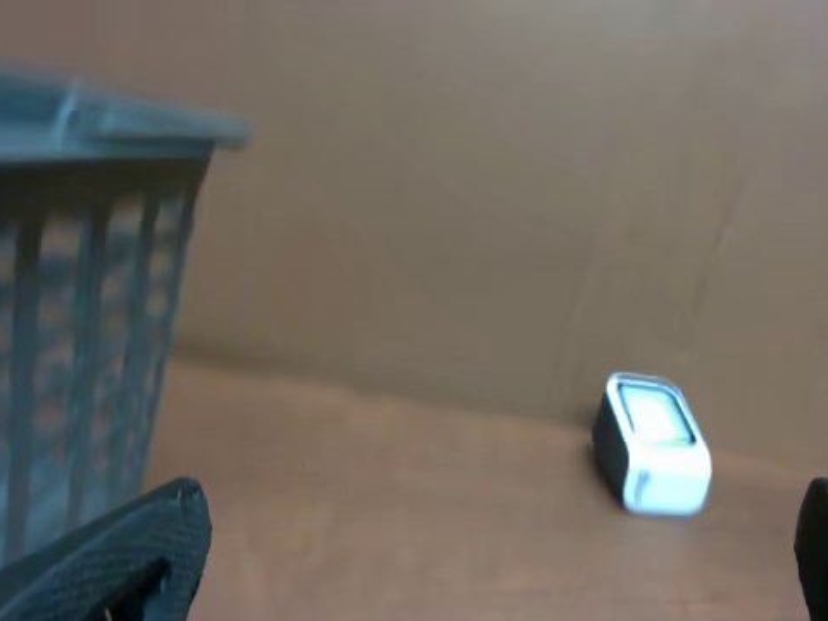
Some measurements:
I want to know how far the grey basket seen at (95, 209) is from the camera. I need it in meters. Answer: 0.20 m, roughly.
gripper has to go right for the grey basket? Answer: nope
